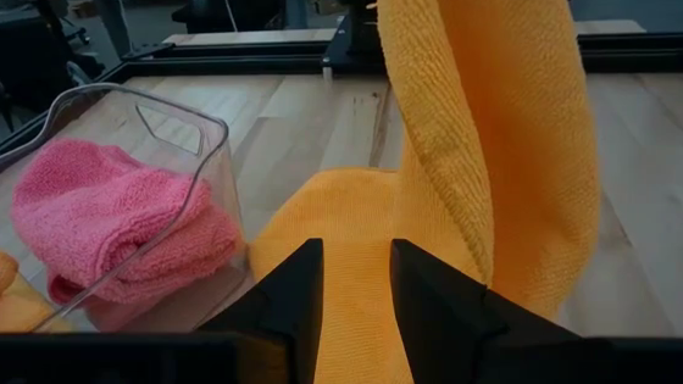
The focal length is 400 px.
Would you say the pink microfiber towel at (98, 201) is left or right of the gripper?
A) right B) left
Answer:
B)
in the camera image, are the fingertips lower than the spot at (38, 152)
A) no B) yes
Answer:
B)
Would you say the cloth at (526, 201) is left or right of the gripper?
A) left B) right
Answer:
B)
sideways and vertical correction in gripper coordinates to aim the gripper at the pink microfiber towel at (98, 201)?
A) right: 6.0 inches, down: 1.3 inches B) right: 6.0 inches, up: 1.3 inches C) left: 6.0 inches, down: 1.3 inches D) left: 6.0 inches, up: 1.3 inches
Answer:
C)
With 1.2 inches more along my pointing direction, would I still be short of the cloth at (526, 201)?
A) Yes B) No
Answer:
A)
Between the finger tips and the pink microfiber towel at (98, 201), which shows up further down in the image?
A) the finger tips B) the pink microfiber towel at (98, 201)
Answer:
A)
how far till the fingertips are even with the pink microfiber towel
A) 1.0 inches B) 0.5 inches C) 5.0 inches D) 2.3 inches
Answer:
C)
